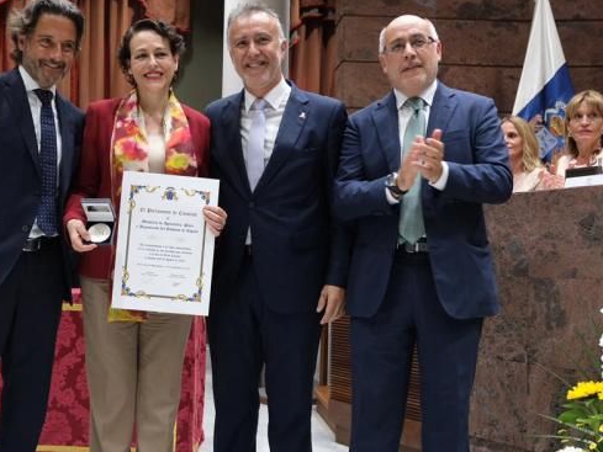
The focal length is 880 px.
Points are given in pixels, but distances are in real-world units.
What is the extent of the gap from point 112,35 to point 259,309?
460 centimetres

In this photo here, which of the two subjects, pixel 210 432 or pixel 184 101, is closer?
pixel 210 432

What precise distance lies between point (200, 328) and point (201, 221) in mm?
1450

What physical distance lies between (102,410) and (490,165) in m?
1.24

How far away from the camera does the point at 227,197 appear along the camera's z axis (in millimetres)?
2505

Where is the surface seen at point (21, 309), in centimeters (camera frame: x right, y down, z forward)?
(-76, 23, 230)

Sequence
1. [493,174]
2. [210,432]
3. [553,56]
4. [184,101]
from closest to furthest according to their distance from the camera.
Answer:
1. [493,174]
2. [210,432]
3. [553,56]
4. [184,101]

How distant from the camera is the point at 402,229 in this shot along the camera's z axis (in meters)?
2.32

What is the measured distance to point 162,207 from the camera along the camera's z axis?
2.34 meters

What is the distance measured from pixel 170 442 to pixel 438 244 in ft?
3.14

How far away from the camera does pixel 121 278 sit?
91.3 inches

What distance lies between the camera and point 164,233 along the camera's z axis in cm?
233

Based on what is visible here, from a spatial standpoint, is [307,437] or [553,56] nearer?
[307,437]

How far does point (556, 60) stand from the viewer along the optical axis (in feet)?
16.8

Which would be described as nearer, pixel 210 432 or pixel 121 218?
pixel 121 218

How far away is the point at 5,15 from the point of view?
20.0 ft

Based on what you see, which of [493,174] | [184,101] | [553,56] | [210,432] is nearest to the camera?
[493,174]

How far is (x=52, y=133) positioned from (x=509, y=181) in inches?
48.2

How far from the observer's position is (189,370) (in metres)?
3.57

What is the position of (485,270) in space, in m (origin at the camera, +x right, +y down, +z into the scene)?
(0.46, 0.11, 2.30)

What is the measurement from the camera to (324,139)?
2504mm

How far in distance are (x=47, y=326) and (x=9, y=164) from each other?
1.50 feet

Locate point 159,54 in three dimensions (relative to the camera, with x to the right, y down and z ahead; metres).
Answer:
(-0.40, -0.48, 2.42)
